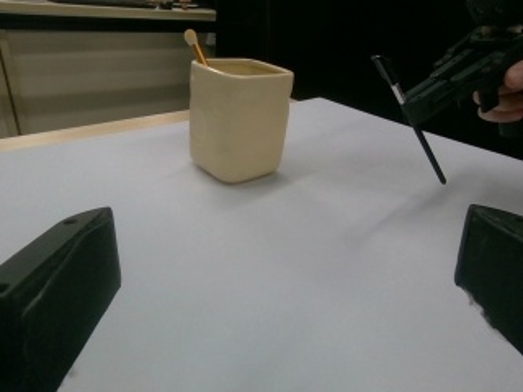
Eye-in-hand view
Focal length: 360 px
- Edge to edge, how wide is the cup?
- around 0.098 m
